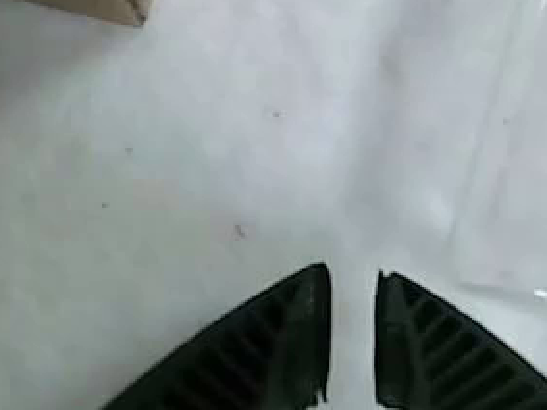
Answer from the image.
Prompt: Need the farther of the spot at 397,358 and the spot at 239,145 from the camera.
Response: The spot at 239,145.

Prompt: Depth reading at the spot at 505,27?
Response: 165 mm.

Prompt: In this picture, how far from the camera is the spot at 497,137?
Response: 164 mm.

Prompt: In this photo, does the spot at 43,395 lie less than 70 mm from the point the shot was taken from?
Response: No.

